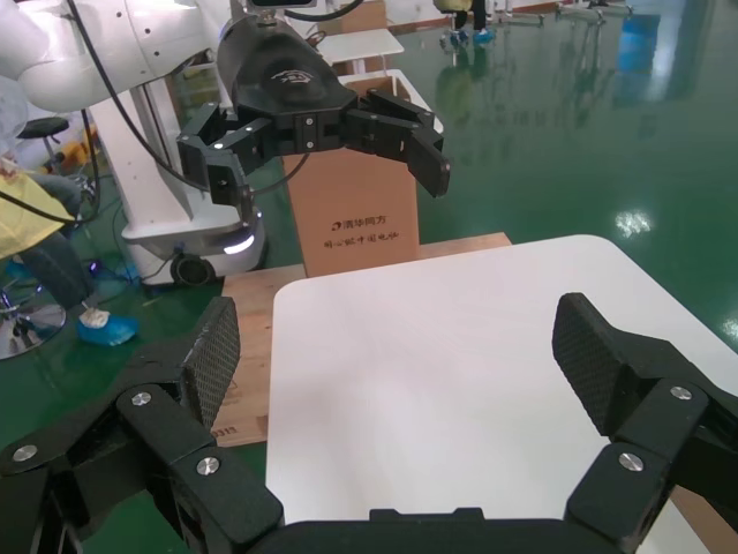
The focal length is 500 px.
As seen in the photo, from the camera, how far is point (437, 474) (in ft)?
1.629

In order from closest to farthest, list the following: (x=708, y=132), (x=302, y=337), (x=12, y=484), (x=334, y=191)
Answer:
(x=12, y=484), (x=302, y=337), (x=334, y=191), (x=708, y=132)

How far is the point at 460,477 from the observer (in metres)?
0.492

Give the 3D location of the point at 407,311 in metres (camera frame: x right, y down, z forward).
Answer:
(0.055, 0.049, 0.722)

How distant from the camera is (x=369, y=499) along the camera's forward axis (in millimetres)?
477

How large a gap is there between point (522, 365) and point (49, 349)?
212.0 cm

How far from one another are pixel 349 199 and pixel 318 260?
225 mm

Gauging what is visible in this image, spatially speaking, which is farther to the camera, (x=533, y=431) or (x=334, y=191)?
(x=334, y=191)

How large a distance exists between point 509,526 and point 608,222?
7.471ft

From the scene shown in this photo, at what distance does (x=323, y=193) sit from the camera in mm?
1422

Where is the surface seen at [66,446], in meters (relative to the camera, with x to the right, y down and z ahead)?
(-0.054, 0.030, 0.088)

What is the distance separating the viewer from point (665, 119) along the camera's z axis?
2.936 meters

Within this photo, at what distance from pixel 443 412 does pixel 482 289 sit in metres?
0.257

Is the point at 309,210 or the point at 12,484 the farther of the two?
the point at 309,210

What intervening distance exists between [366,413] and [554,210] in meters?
1.881

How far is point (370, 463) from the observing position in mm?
509

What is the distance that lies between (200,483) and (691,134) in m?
3.334

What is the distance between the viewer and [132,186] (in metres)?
1.858

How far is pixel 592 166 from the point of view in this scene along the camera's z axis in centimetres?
251.7

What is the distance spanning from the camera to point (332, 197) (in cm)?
143.6

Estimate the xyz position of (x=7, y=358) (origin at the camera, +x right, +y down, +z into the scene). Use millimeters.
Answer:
(-1481, 334, 2035)

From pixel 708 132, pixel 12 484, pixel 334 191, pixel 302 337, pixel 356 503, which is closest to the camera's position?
pixel 12 484
